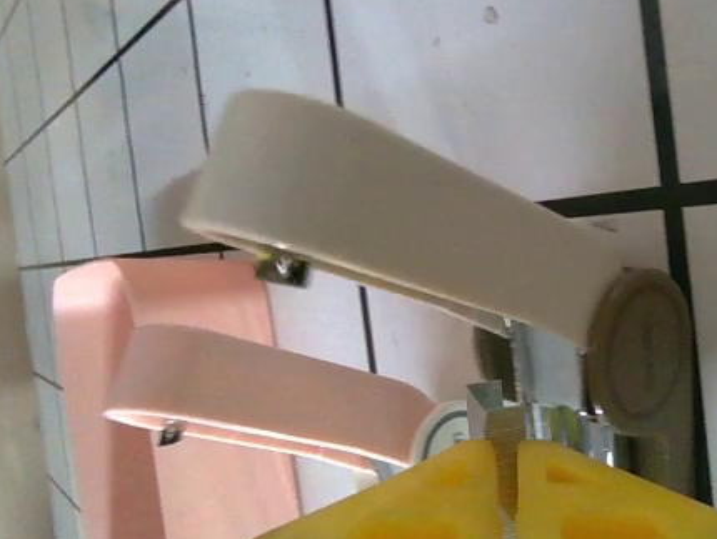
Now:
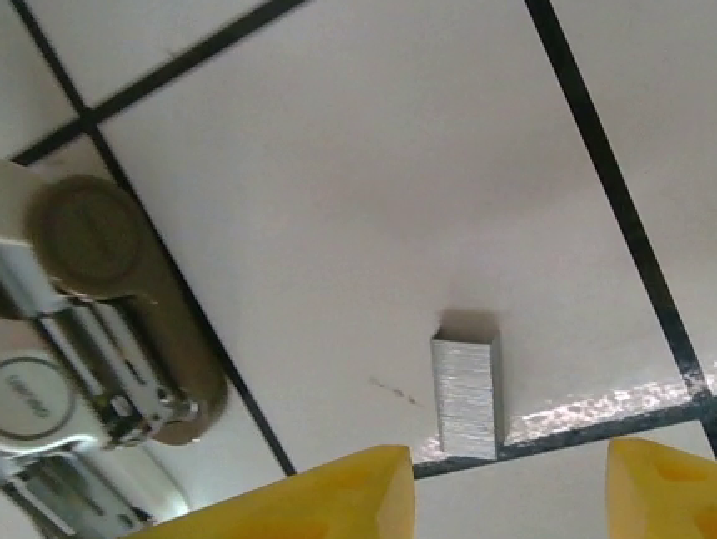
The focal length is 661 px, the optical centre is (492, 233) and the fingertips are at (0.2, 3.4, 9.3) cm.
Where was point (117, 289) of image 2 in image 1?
[642, 428]
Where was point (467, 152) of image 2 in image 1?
out of view
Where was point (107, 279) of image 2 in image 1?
[639, 413]
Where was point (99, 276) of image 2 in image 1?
[634, 409]
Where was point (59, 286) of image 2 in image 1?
[589, 398]
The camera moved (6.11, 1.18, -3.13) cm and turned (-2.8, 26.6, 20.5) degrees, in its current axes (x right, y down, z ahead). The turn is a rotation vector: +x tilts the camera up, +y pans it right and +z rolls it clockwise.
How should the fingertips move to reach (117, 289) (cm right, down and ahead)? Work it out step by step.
Same point in image 1: (642, 428)
Lens distortion: small
Corrected for the turn = (642, 428) rotated by (2.8, -26.6, -20.5) degrees = (389, 382)
Parallax in x = 389 - 117 = 272 px
Pixels from centre = 389 - 492 = -103 px
Depth = (focal length · move right - pixels from centre · move ahead) / parallax = (661 · 6.11 - (-103) · (-3.13)) / 272 = (4038.71 - 322.39) / 272 = 3716.32 / 272 = 13.7 cm
Right of the camera = (x - centre x) · depth / focal length = (117 - 492) · 13.7 / 661 = -7.8 cm
Down from the camera = (y - centre y) · depth / focal length = (289 - 233) · 13.7 / 661 = 1.2 cm
From the fingertips = (right, down, depth) - fingertips = (-7.8, 1.2, 13.7) - (0.2, 3.4, 9.3) = (-8.0, -2.2, 4.4) cm
Is that point where the fingertips would close? no
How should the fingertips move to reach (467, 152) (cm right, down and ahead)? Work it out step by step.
Same point in image 1: out of view, so can't triangulate
Depth by eye ≈ 12.1 cm
Right of the camera = (x - centre x) · depth / focal length = (467 - 492) · 12.1 / 661 = -0.5 cm
Down from the camera = (y - centre y) · depth / focal length = (152 - 233) · 12.1 / 661 = -1.5 cm
From the fingertips = (right, down, depth) - fingertips = (-0.5, -1.5, 12.1) - (0.2, 3.4, 9.3) = (-0.7, -4.9, 2.8) cm
Is that point where the fingertips would close? no
